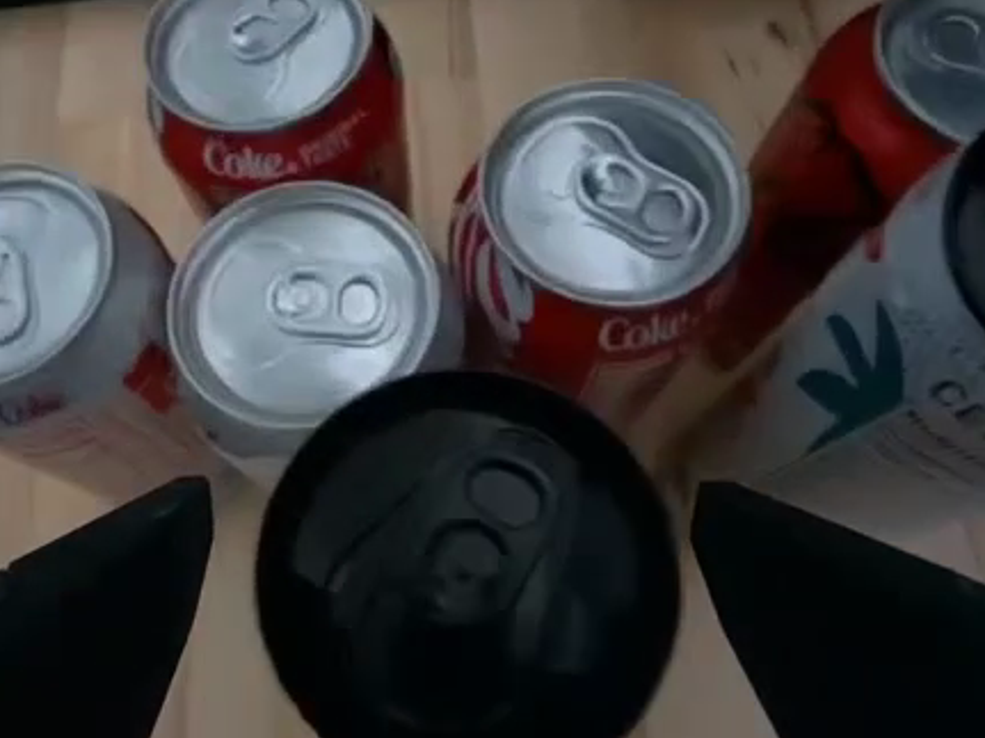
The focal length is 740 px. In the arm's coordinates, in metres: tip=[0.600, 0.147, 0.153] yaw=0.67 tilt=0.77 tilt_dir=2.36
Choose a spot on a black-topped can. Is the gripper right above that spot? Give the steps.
Black-topped can: pixel (471, 576)
Where the gripper would land: (461, 516)
Error right in the image ~ 0.002 m
Error up in the image ~ -0.010 m
Image right, in the arm's axes = (cos(yaw), sin(yaw)) = (cos(0.67), sin(0.67)) = (0.784, 0.621)
Image up, in the arm's axes = (-sin(yaw), cos(yaw)) = (-0.621, 0.784)
Move = error right * image right + error up * image up = 0.002 * (0.784, 0.621) + (-0.010) * (-0.621, 0.784) = (0.008, -0.007) m
Goal = tip + move = (0.600, 0.147) + (0.008, -0.007) = (0.608, 0.140) m
Distance to move = sqrt(0.008**2 + (-0.007)**2) = 0.011 m
Lined up (within 0.02 m)? 0.011 < 0.02, so yes
